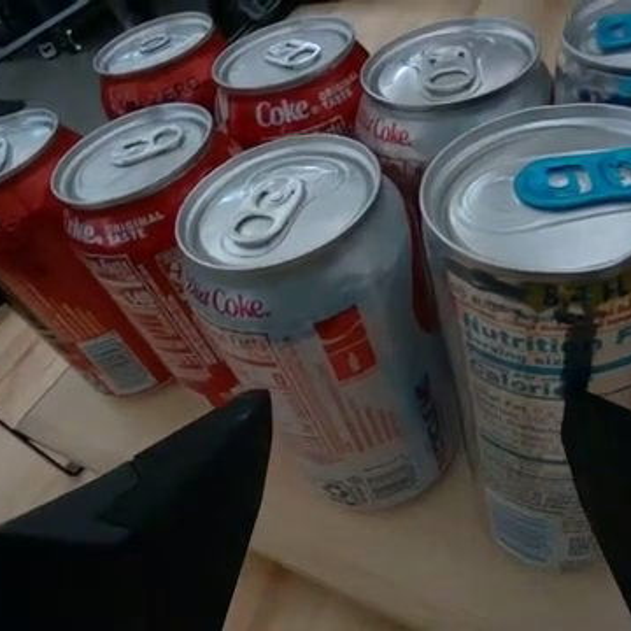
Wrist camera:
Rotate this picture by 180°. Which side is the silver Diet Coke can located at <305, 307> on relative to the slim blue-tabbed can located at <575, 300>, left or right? Right.
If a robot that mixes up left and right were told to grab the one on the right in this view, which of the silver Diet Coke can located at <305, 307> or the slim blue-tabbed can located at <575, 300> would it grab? The silver Diet Coke can.
